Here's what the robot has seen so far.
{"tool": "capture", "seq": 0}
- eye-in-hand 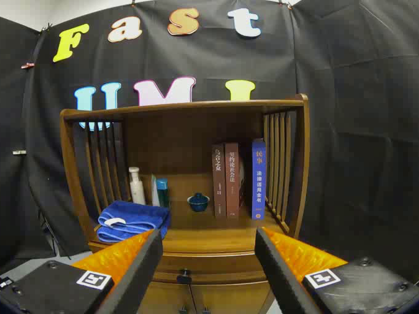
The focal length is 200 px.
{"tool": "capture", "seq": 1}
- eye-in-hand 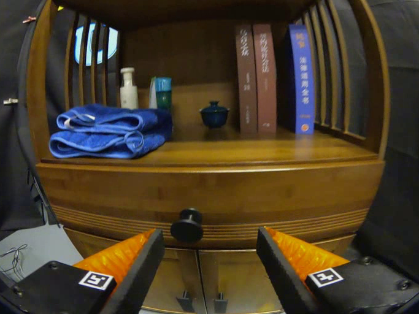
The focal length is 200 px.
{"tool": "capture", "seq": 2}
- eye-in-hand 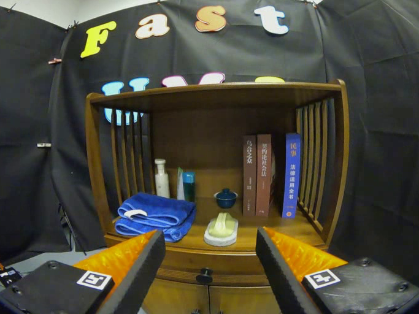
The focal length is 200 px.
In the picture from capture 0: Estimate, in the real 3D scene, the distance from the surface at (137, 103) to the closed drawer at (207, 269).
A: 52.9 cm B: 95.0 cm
B
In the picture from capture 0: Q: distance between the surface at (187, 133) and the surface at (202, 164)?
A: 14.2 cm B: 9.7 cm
A
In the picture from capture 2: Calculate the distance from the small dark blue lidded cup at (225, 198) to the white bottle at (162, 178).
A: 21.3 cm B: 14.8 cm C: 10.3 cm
A
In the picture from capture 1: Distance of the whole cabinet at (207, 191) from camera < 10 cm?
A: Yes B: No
B
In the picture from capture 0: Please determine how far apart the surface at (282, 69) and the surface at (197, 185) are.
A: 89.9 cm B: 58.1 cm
A
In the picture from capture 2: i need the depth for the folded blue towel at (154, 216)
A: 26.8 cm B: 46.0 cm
B
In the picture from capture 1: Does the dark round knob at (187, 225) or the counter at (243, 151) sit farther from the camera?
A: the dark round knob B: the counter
B
